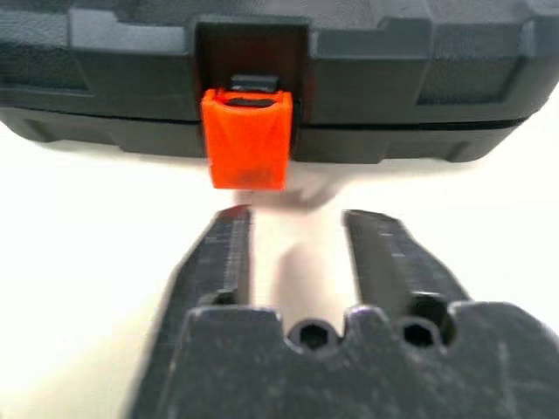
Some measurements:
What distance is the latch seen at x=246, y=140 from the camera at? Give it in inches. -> Around 4.3 inches
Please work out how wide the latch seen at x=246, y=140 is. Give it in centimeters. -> Around 2.8 centimeters
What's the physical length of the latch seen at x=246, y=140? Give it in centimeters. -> Around 4.0 centimeters
